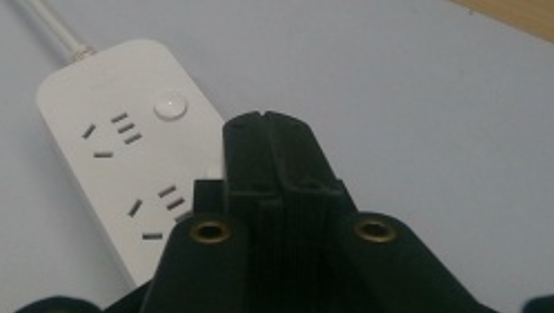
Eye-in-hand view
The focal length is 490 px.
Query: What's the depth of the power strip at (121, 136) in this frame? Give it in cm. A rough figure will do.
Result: 20 centimeters
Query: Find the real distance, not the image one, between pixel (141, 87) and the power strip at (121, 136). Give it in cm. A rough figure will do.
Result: 3 centimeters
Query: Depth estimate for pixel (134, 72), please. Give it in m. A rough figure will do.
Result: 0.21 meters
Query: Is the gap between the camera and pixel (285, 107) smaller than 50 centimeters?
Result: yes
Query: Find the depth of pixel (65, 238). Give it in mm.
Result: 202 millimeters
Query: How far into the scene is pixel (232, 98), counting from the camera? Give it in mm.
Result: 253 millimeters
